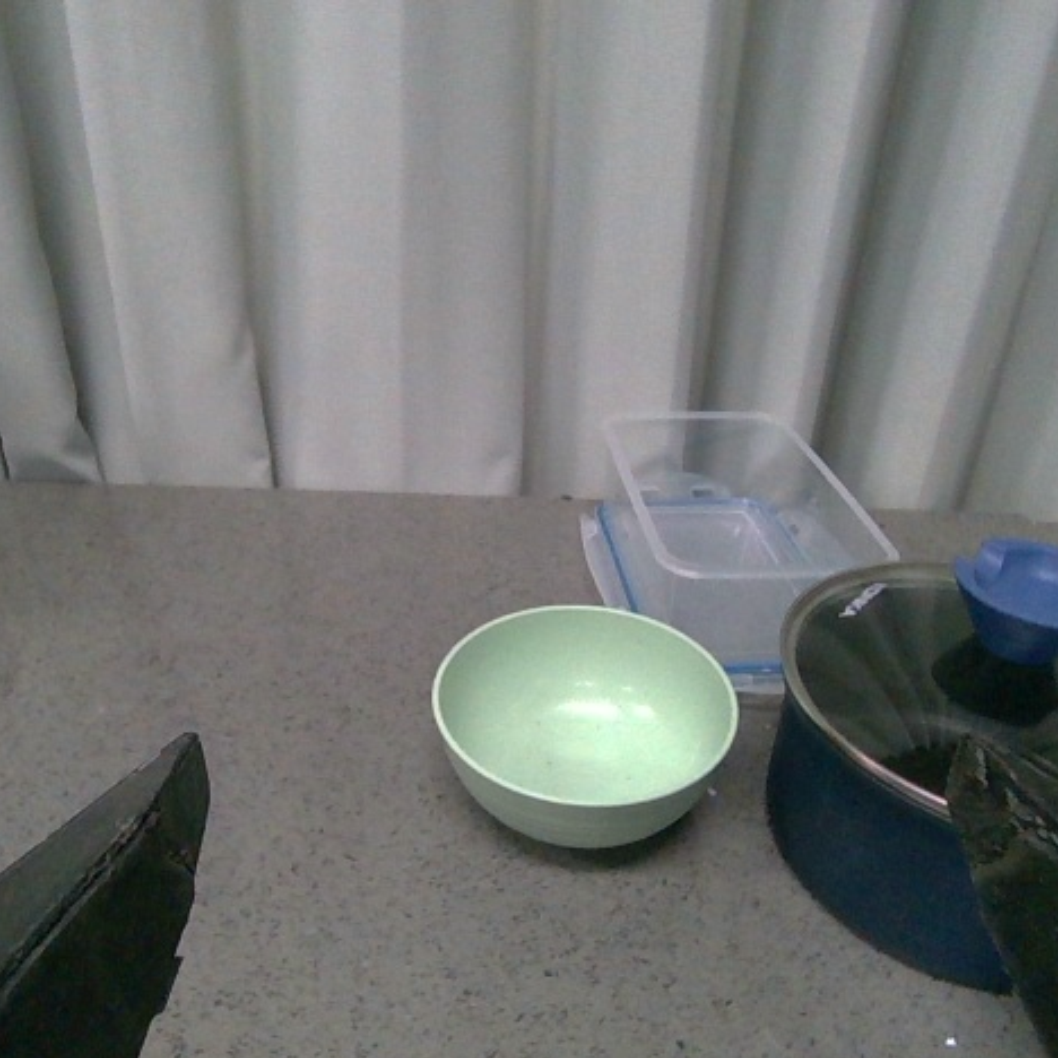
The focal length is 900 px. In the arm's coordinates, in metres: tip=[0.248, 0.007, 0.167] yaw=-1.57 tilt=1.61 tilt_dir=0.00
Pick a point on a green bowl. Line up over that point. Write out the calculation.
Green bowl: at (586, 720)
Where the gripper would land: below the image
Error right in the image ≈ 0.038 m
Error up in the image ≈ 0.285 m
Image right, in the arm's axes = (cos(yaw), sin(yaw)) = (cos(-1.57), sin(-1.57)) = (0.001, -1.000)
Image up, in the arm's axes = (-sin(yaw), cos(yaw)) = (1.000, 0.001)
Move = error right * image right + error up * image up = 0.038 * (0.001, -1.000) + 0.285 * (1.000, 0.001) = (0.285, -0.038) m
Target = tip + move = (0.248, 0.007) + (0.285, -0.038) = (0.533, -0.031) m
Distance to move = sqrt(0.285^2 + (-0.038)^2) = 0.288 m
Lined up to begin with (within 0.02 m)? 0.288 >= 0.02, so no
